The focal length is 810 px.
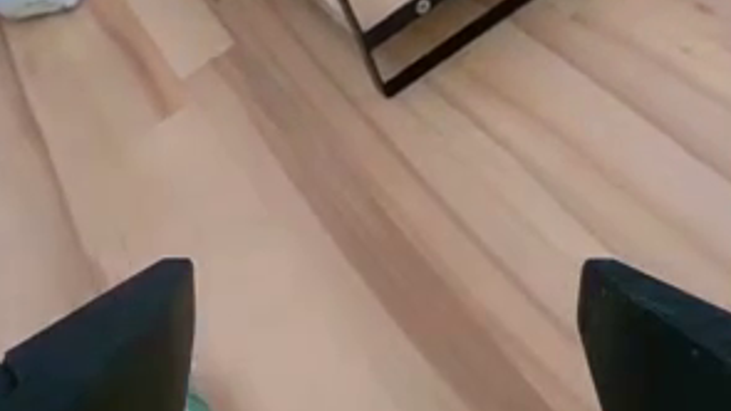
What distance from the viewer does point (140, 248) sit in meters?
0.42

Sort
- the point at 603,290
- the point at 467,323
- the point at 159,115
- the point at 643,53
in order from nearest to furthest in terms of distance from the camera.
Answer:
the point at 603,290
the point at 467,323
the point at 643,53
the point at 159,115

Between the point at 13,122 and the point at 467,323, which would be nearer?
the point at 467,323

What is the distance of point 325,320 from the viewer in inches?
13.99

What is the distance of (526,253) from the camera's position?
34.4cm

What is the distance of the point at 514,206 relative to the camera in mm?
360

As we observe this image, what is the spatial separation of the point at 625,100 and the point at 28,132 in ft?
1.20

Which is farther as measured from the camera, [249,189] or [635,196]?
[249,189]

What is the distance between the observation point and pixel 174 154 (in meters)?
0.45

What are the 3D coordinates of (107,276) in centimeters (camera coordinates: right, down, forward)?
(-13.3, 3.6, 41.1)

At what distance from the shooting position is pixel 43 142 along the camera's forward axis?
1.634 ft

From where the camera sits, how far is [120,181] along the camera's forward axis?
45.2cm

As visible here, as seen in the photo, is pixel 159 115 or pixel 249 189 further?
pixel 159 115

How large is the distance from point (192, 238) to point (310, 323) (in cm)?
9.0

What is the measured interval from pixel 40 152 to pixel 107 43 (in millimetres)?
97

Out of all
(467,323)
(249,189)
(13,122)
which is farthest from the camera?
(13,122)

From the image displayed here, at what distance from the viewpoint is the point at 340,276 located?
367 mm

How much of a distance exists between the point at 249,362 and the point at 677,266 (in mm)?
181

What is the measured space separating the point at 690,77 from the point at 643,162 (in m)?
0.05

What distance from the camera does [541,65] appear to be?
15.85 inches

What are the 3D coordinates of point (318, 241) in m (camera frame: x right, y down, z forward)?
(-0.023, 0.016, 0.382)

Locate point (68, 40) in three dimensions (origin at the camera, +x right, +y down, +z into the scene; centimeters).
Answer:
(-21.5, -11.9, 56.2)

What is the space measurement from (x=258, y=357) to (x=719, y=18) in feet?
0.88
